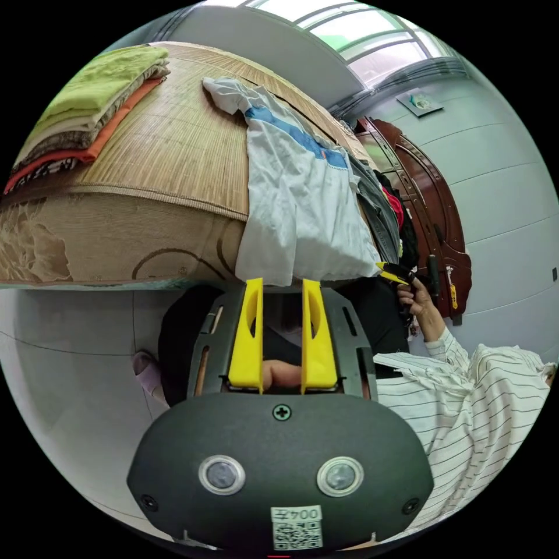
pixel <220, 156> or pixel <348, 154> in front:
Pixel <220, 156>
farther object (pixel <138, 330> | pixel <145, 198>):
Pixel <138, 330>
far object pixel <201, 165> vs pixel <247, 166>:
Pixel <247, 166>
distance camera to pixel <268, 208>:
24 centimetres
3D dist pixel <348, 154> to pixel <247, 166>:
74 centimetres
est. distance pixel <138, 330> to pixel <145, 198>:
67 centimetres
